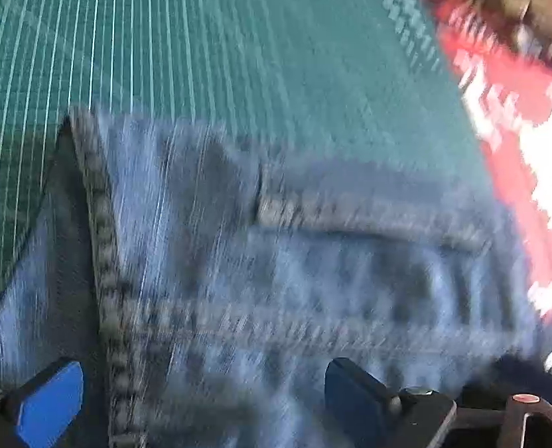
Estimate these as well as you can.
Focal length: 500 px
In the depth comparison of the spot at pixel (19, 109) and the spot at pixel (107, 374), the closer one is the spot at pixel (107, 374).
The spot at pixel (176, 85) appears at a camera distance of 0.244 metres.
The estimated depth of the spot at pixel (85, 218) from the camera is 0.180 metres.
